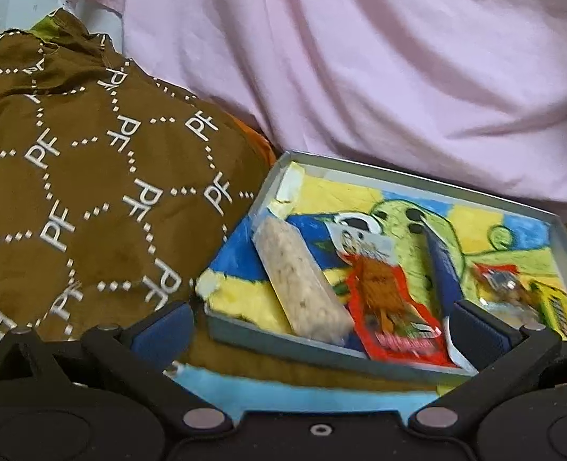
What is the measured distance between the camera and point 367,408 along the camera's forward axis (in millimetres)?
264

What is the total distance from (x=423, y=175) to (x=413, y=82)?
114 mm

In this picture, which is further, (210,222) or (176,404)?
(210,222)

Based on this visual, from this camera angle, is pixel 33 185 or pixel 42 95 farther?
pixel 42 95

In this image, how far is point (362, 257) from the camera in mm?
340

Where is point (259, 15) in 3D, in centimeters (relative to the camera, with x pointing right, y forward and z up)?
(-3.2, 40.5, 24.3)

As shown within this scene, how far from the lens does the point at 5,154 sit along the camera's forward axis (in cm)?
27.3

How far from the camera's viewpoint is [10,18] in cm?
53.9

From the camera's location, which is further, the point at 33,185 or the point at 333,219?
the point at 333,219

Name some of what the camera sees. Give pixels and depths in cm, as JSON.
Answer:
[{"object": "yellow packet", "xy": [553, 307], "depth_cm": 30.4}, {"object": "shallow grey tray", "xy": [428, 185], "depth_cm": 44.5}, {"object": "pink sheet", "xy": [370, 0], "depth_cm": 41.1}, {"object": "red packet", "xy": [385, 310], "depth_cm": 29.7}, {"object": "long pale bar", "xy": [297, 279], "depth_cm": 29.0}]

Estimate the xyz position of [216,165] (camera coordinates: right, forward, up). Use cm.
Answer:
(-5.9, 34.3, 5.7)

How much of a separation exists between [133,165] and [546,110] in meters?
0.474

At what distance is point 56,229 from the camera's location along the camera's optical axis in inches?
10.93

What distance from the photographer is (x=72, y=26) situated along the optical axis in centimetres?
38.6

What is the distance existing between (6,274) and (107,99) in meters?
0.178

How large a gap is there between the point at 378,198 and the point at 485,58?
22.2cm

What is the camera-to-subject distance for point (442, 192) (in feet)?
1.456

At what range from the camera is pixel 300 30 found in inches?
16.79
